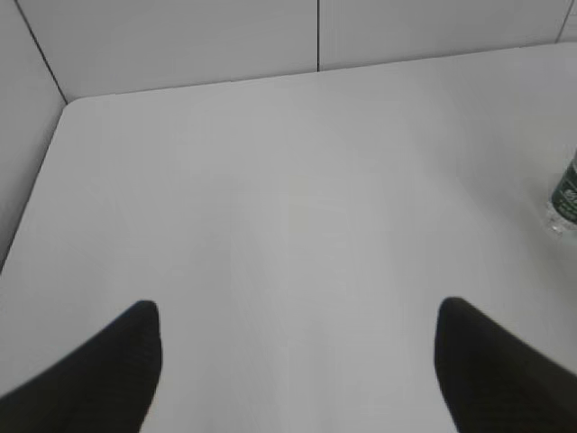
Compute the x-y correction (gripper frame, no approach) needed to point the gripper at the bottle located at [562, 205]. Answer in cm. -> right: 27.4 cm, down: 9.1 cm
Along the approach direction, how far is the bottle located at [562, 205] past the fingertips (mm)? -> about 327 mm
